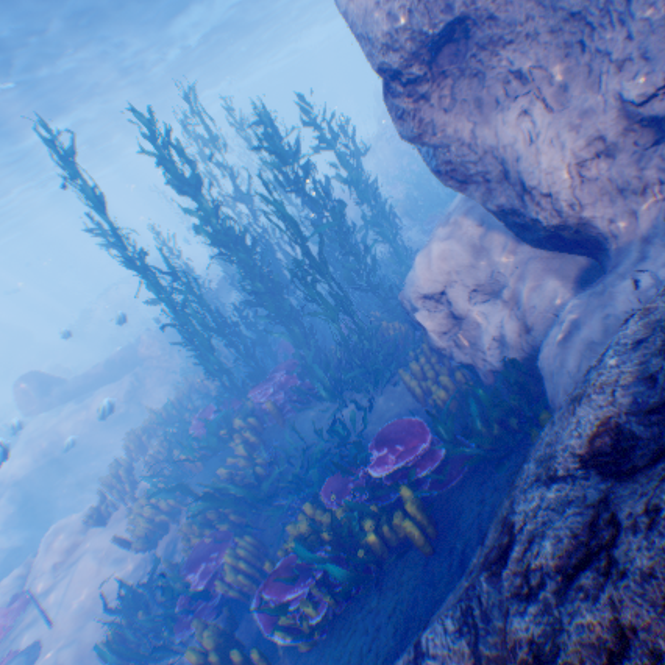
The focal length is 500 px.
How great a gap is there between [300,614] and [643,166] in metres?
6.71

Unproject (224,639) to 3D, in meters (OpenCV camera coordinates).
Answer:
(-1.52, 4.29, 7.62)

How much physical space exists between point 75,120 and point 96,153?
534 inches

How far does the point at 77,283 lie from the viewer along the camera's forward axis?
2400 inches

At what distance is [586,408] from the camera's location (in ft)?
12.4

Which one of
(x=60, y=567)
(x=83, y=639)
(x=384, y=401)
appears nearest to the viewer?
(x=384, y=401)

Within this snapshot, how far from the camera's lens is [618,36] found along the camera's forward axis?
528 cm

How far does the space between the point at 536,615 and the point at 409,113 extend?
20.2 ft

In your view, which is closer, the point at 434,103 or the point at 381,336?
the point at 434,103

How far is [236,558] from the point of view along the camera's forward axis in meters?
8.68

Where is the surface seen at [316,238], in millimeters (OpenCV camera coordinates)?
(-578, -3561, 18217)

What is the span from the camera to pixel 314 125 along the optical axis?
40.7 feet

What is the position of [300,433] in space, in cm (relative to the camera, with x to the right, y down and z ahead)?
(-62, 195, 1024)

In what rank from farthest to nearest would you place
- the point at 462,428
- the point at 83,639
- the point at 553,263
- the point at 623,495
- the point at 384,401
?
the point at 83,639, the point at 384,401, the point at 462,428, the point at 553,263, the point at 623,495

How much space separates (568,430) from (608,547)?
45.3 inches

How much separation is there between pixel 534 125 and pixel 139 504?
11730 mm

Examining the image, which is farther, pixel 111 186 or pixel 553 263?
pixel 111 186

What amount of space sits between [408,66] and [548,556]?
6091 mm

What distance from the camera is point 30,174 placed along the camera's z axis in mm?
33518

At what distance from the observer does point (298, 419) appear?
10523 mm

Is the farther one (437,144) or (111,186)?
(111,186)

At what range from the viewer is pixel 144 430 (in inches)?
607

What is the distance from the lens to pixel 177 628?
883cm
